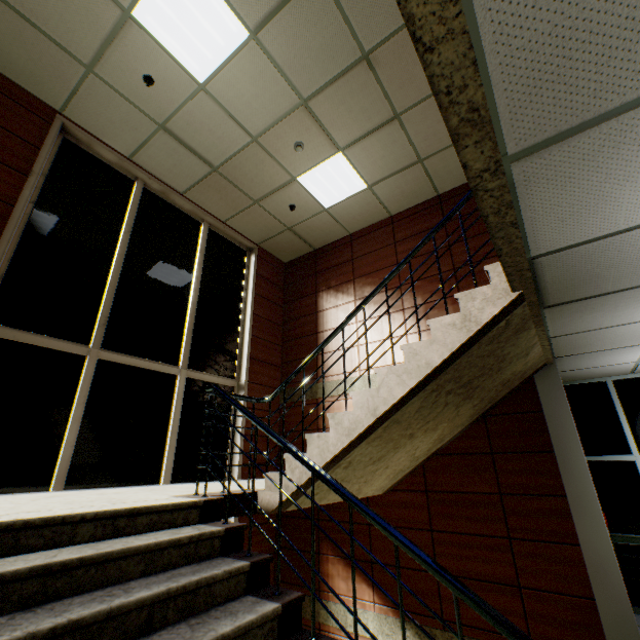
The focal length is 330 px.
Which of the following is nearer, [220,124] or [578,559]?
[578,559]

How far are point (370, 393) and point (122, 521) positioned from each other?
2063 millimetres

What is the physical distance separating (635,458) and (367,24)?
23.8 ft

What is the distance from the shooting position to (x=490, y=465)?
4.56 metres

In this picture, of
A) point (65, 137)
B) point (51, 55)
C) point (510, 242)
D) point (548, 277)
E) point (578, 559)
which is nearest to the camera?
point (510, 242)

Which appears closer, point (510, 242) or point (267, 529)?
point (510, 242)

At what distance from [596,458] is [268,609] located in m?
5.96

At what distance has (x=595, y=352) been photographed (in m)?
4.33

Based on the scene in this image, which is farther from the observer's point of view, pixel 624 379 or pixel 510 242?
pixel 624 379

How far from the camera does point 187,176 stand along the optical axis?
19.5ft

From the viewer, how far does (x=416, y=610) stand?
4.53 metres

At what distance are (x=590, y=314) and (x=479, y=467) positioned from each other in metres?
2.60

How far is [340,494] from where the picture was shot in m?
2.10

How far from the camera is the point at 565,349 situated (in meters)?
4.19

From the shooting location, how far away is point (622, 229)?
2.03 metres

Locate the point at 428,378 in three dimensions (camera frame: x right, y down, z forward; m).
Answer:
(0.94, 0.51, 2.84)

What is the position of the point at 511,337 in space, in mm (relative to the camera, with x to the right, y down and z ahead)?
(1809, 167, 3116)

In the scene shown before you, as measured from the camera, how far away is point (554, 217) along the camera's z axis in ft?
6.21

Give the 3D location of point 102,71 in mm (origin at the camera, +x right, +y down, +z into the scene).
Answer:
(-2881, -3285, 4340)

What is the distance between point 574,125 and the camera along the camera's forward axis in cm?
138

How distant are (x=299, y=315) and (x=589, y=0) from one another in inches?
270

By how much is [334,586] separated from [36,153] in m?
7.75

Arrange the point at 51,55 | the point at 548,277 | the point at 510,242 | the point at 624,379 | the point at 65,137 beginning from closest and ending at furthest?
the point at 510,242
the point at 548,277
the point at 51,55
the point at 65,137
the point at 624,379
